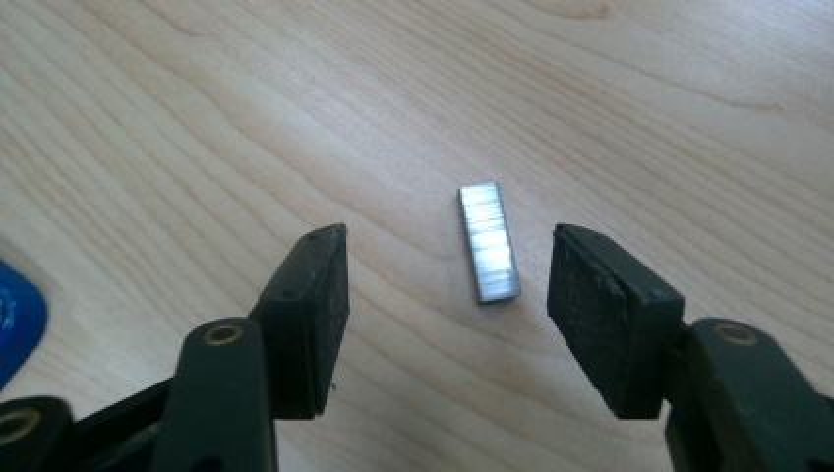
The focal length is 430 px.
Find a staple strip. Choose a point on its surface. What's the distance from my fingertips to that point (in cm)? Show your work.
Where the fingertips would meet: pixel (450, 260), depth ~ 11.2 cm
Staple strip: pixel (486, 242), depth ~ 13.1 cm
Forward = object depth - fingertip depth = 13.1 - 11.2 = 1.9 cm
Right of the fingertips ~ 1.3 cm
Down from the fingertips ~ -0.4 cm
Straight-line distance = sqrt(forward**2 + right**2 + down**2) = sqrt(1.9**2 + 1.3**2 + (-0.4)**2) = 2.3 cm
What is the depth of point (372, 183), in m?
0.145
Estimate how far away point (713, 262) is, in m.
0.133
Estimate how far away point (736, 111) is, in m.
0.143
